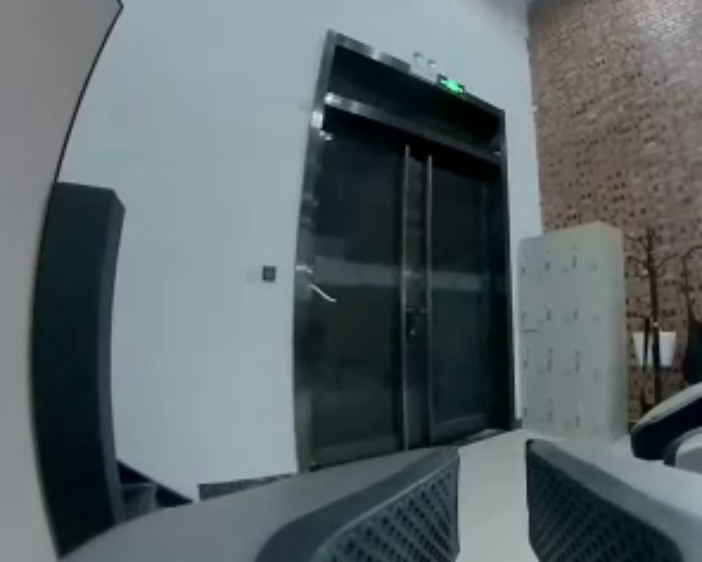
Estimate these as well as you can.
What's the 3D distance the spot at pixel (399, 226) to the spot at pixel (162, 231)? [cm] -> Just about 165.8 cm.
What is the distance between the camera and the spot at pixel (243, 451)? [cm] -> That's 216.7 cm.
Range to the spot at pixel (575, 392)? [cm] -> 242.8 cm from the camera.
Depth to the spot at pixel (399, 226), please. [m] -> About 2.883 m.
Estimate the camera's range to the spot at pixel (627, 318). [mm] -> About 2358 mm.
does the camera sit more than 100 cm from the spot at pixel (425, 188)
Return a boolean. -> true
